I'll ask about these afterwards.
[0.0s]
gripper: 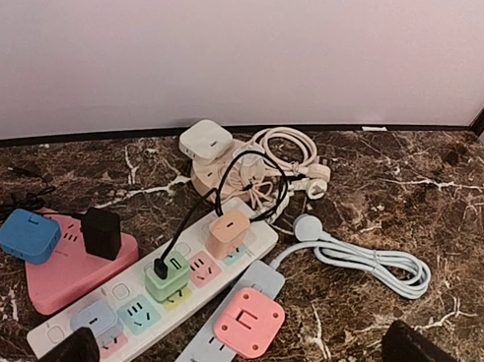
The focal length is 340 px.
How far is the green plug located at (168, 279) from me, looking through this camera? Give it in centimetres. 29.5 cm
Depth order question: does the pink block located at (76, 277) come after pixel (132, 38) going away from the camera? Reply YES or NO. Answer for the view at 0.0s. NO
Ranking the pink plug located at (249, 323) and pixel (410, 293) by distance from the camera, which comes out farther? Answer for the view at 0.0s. pixel (410, 293)
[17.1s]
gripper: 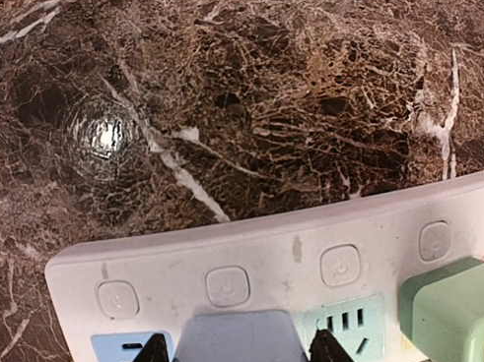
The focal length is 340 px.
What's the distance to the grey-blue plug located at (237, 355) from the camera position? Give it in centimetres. 8.7 cm
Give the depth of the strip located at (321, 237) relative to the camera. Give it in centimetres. 11.7 cm
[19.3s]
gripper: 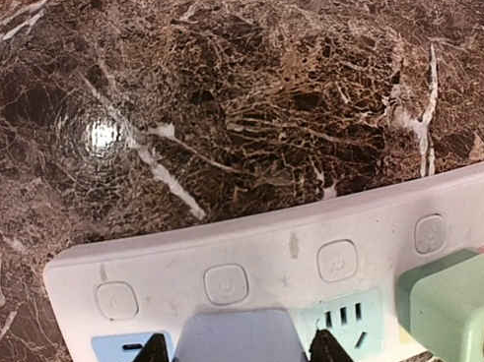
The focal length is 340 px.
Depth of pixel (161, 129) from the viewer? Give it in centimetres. 14.5 cm
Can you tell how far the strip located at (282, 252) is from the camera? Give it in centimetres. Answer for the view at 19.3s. 12.0 cm
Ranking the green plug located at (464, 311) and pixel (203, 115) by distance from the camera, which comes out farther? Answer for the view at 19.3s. pixel (203, 115)
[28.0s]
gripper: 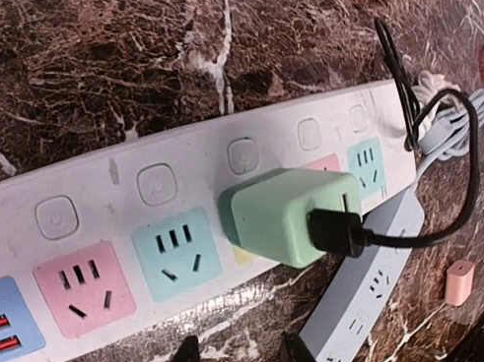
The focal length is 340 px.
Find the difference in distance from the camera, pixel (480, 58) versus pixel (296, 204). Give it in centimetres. 28.2 cm
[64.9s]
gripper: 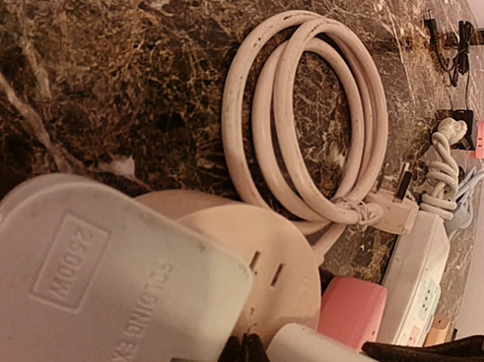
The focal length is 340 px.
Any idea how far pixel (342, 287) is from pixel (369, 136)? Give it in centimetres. 8.3 cm
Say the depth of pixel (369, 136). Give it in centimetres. 17.7 cm
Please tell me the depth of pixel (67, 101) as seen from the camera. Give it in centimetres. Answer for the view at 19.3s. 14.1 cm
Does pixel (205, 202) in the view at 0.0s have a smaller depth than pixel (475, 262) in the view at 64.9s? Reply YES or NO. YES
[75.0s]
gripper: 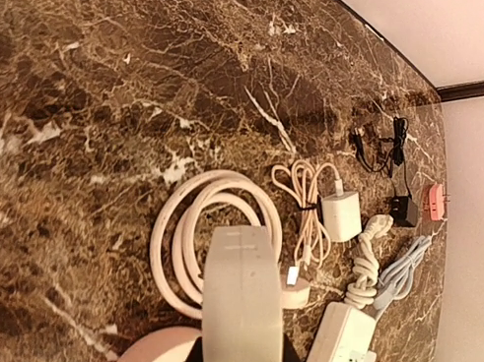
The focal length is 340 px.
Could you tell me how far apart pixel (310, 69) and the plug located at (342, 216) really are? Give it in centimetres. 15.4 cm
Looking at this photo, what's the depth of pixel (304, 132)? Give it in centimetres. 31.9 cm
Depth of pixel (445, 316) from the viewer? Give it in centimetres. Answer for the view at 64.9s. 39.8 cm
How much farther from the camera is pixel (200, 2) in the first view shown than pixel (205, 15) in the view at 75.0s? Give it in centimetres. 14.0 cm
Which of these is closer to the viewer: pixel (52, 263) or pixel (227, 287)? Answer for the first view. pixel (52, 263)
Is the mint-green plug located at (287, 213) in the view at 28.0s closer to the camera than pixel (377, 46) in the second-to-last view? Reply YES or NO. YES
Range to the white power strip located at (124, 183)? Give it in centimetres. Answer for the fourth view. 12.4 cm
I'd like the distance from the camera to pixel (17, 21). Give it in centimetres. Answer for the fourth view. 11.8 cm
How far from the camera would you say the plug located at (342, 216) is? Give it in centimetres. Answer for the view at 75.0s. 31.4 cm
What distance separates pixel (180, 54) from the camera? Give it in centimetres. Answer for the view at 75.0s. 22.8 cm
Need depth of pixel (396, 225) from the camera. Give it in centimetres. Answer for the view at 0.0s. 48.7 cm
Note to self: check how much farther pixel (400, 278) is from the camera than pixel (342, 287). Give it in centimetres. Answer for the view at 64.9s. 5.7 cm
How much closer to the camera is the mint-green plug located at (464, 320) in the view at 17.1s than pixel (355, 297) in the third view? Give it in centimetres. 4.3 cm
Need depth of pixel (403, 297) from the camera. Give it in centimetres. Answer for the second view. 11.6 cm
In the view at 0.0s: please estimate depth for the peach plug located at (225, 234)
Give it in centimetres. 34.0 cm
